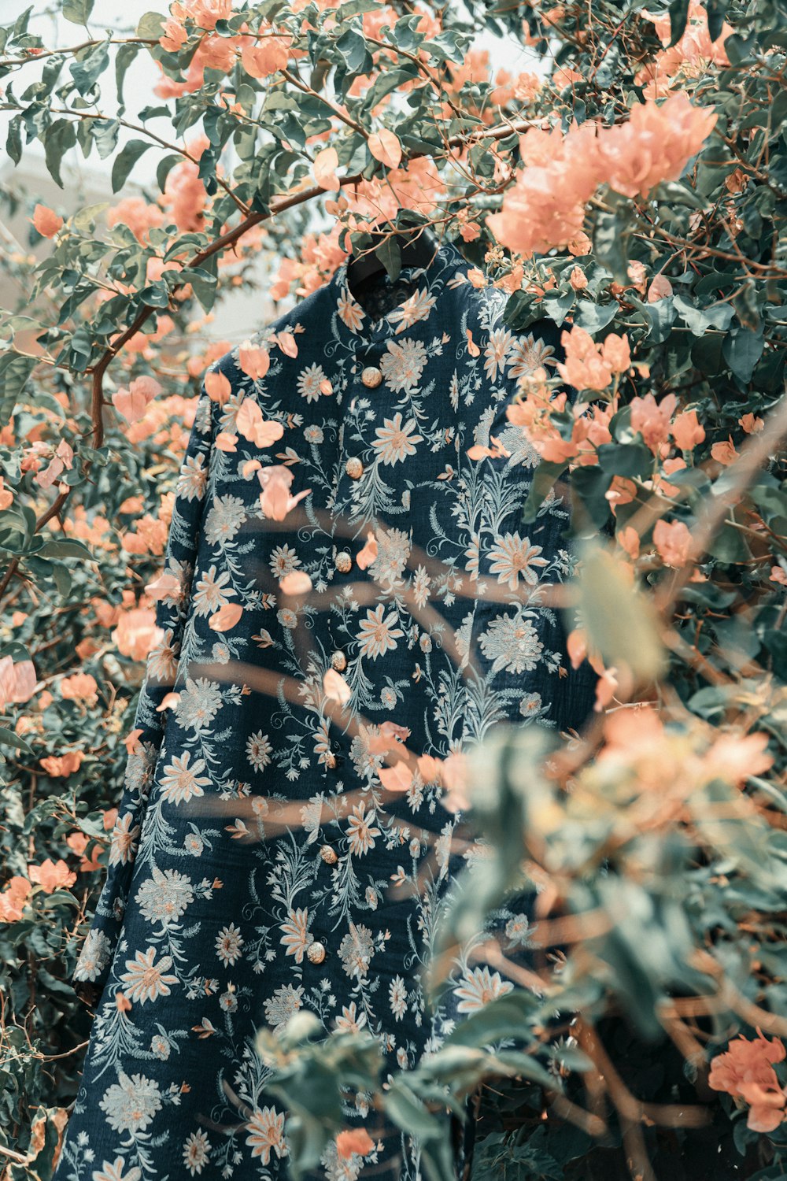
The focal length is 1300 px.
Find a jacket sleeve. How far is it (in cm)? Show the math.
Position in the image: (153, 701)
Edges: (91, 1004), (205, 390)
Size in pixels = sqrt((205 - 91)**2 + (1004 - 390)**2) = 624 px
Actual size ~ 60.3 cm
Depth = focal length * actual size / size in pixels = 1300 * 60.3 / 624 = 125.6 cm
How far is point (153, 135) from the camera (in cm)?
129.2
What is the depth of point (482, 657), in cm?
102.4
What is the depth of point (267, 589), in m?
1.242
